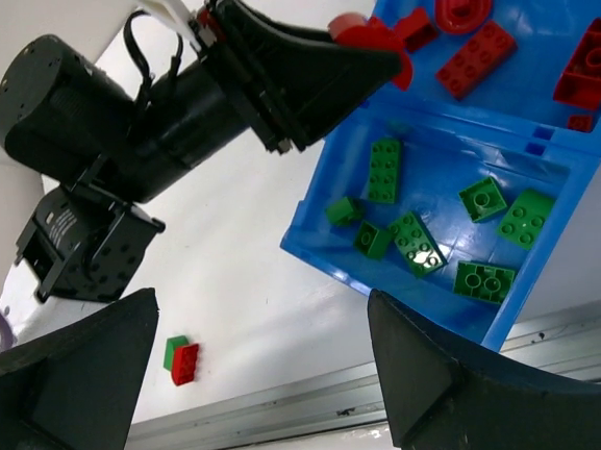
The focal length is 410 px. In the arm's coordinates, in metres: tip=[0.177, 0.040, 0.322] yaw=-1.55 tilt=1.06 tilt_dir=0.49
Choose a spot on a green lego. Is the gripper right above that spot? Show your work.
Green lego: at (521, 226)
Spot straight below the gripper: (471, 273)
Error right in the picture ≈ 0.041 m
Error up in the picture ≈ 0.041 m
Picture right, in the arm's axes = (cos(yaw), sin(yaw)) = (cos(-1.55), sin(-1.55)) = (0.021, -1.000)
Picture up, in the arm's axes = (-sin(yaw), cos(yaw)) = (1.000, 0.021)
Move = error right × picture right + error up × picture up = 0.041 × (0.021, -1.000) + 0.041 × (1.000, 0.021) = (0.042, -0.040) m
Goal = tip + move = (0.177, 0.040) + (0.042, -0.040) = (0.219, 0.000) m
Length of the move = √(0.042² + (-0.040)²) = 0.058 m
Lined up (within 0.02 m)? 0.058 ≥ 0.02, so no
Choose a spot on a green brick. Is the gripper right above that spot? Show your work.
Green brick: at (481, 281)
Spot straight below the gripper: (471, 273)
Error right in the picture ≈ 0.008 m
Error up in the picture ≈ -0.008 m
Picture right, in the arm's axes = (cos(yaw), sin(yaw)) = (cos(-1.55), sin(-1.55)) = (0.021, -1.000)
Picture up, in the arm's axes = (-sin(yaw), cos(yaw)) = (1.000, 0.021)
Move = error right × picture right + error up × picture up = 0.008 × (0.021, -1.000) + (-0.008) × (1.000, 0.021) = (-0.008, -0.008) m
Goal = tip + move = (0.177, 0.040) + (-0.008, -0.008) = (0.169, 0.032) m
Length of the move = √((-0.008)² + (-0.008)²) = 0.011 m
Lined up (within 0.02 m)? 0.011 < 0.02, so yes
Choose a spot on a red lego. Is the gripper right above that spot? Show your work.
Red lego: at (491, 46)
Spot straight below the gripper: (471, 273)
Error right in the picture ≈ 0.019 m
Error up in the picture ≈ 0.203 m
Picture right, in the arm's axes = (cos(yaw), sin(yaw)) = (cos(-1.55), sin(-1.55)) = (0.021, -1.000)
Picture up, in the arm's axes = (-sin(yaw), cos(yaw)) = (1.000, 0.021)
Move = error right × picture right + error up × picture up = 0.019 × (0.021, -1.000) + 0.203 × (1.000, 0.021) = (0.203, -0.015) m
Goal = tip + move = (0.177, 0.040) + (0.203, -0.015) = (0.380, 0.025) m
Length of the move = √(0.203² + (-0.015)²) = 0.204 m
Lined up (within 0.02 m)? 0.204 ≥ 0.02, so no
